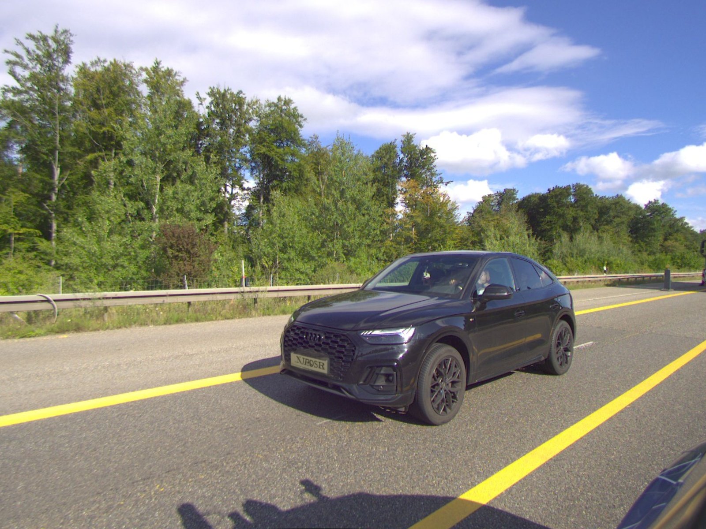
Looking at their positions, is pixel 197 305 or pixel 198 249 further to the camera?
pixel 198 249

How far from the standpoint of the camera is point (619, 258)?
213ft

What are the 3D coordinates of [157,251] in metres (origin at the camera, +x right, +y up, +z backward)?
(-9.49, 0.62, -20.60)

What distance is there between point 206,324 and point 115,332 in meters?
1.86

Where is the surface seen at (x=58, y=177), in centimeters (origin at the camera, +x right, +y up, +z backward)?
(-3292, 939, -4645)

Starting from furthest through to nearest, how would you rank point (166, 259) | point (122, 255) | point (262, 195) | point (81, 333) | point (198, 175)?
point (262, 195)
point (198, 175)
point (122, 255)
point (166, 259)
point (81, 333)

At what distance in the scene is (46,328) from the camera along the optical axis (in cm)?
841

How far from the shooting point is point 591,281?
95.2 ft

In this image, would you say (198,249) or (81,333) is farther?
(198,249)

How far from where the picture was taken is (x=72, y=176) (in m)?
47.6

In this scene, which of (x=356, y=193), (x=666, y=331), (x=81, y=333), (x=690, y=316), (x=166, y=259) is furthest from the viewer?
(x=356, y=193)

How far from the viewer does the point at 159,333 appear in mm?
8315

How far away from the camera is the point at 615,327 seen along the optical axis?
10.5 m

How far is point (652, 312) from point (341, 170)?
19.2 m

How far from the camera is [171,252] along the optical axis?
18999 mm

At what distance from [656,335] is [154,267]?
19.7 m

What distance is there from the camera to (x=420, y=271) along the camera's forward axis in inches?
260

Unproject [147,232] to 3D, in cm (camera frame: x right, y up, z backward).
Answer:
(-1063, 161, -2184)

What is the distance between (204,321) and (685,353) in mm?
9210

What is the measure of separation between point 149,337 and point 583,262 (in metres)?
61.7

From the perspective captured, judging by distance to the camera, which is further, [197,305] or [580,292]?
[580,292]

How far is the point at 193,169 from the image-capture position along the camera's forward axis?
72.2ft

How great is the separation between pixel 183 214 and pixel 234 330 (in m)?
15.2
